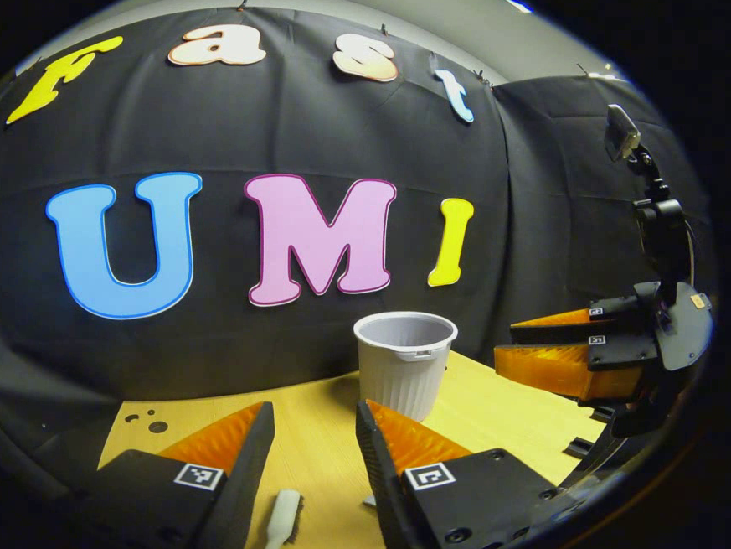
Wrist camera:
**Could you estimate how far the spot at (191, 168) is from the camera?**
12.7 inches

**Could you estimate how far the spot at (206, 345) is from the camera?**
15.6 inches

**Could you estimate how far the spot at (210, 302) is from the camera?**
15.3 inches

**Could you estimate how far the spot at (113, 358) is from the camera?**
12.0 inches

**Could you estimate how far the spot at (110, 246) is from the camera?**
10.7 inches

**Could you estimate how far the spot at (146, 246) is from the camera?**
12.0 inches

